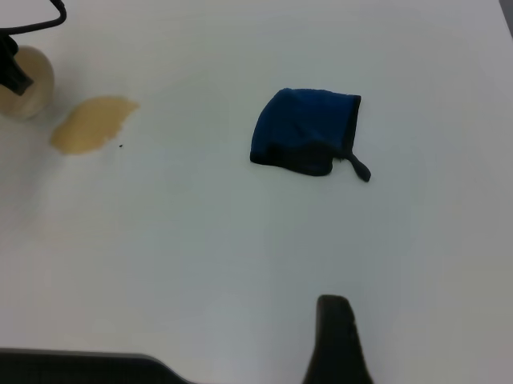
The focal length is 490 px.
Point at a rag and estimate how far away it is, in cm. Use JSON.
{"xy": [304, 131], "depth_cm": 60.2}
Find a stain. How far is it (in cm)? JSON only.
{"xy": [92, 125], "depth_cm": 61.5}
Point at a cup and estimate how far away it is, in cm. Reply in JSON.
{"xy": [42, 78], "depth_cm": 58.3}
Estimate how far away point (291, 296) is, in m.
0.49
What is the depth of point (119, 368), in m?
0.45
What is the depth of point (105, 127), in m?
0.61
